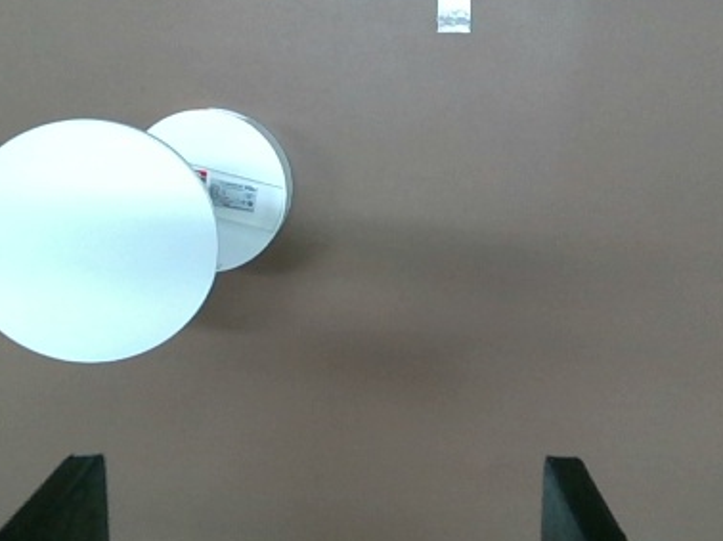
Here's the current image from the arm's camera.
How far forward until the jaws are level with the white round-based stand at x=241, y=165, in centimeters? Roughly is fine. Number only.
37
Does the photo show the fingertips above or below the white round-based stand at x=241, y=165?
below
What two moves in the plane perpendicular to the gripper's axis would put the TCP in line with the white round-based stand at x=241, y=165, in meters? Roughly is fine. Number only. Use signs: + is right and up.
(-0.08, 0.05)
